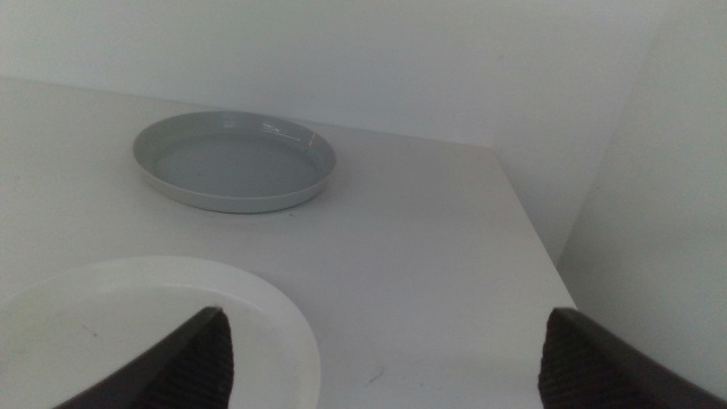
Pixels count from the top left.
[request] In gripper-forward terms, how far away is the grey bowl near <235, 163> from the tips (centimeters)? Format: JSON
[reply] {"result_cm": 39.4}
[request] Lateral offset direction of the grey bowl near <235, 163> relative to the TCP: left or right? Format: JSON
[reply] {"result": "left"}
